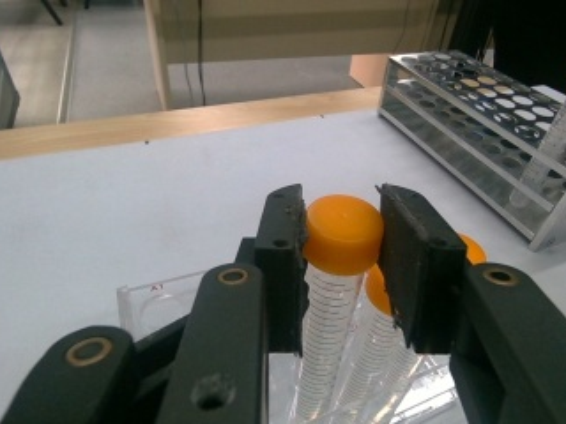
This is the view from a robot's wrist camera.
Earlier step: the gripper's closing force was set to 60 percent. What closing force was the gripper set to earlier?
60 percent
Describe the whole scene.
A dark two-fingered gripper is around the orange cap of a clear tube with graduated markings, with more orange-capped tubes beside it and a clear plastic holder below. They are on a white table with a wooden edge. A metal rack with round holes stands at the right, holding a clear tube.
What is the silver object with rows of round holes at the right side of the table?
A metal test tube rack
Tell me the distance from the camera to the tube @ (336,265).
around 9.6 cm
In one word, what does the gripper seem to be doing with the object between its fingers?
Grasping
